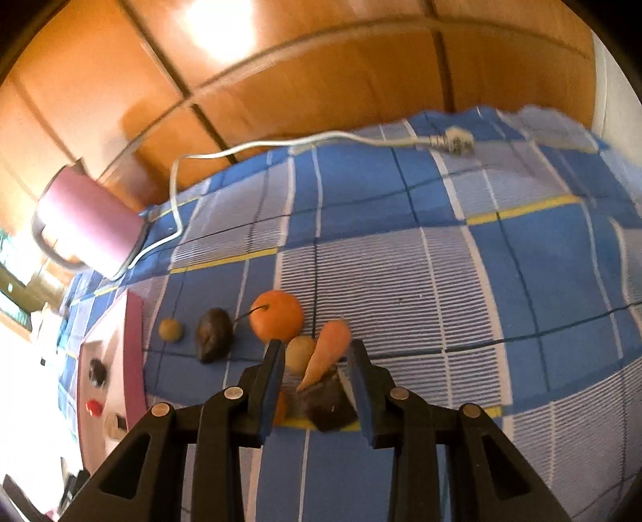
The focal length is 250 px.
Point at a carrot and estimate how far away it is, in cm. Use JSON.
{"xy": [327, 353], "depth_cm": 14.8}
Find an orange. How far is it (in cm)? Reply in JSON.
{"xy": [276, 321], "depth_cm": 17.1}
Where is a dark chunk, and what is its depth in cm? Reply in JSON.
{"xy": [331, 410], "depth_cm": 12.4}
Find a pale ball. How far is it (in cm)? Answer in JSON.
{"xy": [299, 353], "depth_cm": 15.9}
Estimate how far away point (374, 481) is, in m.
0.113
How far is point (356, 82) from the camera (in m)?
0.271
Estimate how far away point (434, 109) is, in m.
0.287
